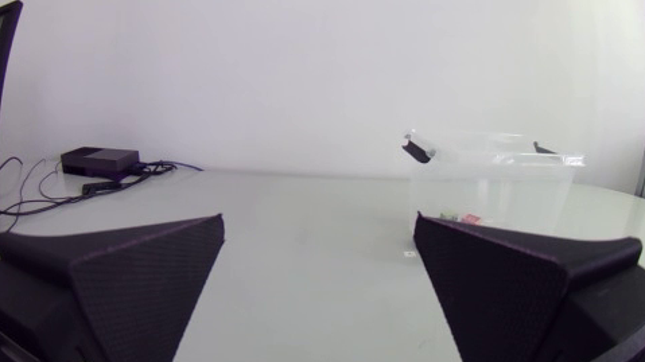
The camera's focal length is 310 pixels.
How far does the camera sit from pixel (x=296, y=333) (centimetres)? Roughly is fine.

30 centimetres

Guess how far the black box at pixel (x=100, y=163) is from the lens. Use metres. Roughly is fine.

0.65 metres

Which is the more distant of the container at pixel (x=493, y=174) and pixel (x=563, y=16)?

pixel (x=563, y=16)

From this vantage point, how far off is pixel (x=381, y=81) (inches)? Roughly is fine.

29 inches

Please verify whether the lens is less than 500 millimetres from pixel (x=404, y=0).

no

